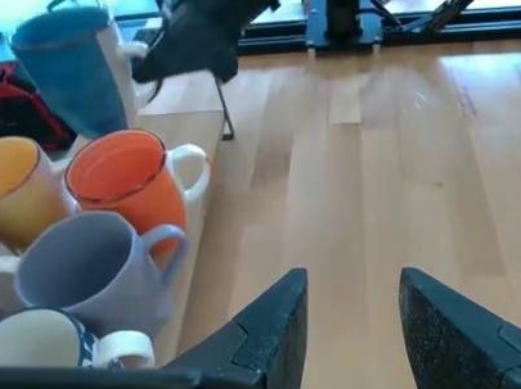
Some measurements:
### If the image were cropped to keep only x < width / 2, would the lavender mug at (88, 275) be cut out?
No.

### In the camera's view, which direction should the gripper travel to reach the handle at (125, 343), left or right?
Left.

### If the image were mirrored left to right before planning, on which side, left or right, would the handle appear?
Right.

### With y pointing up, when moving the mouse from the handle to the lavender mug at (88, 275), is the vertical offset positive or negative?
Positive.

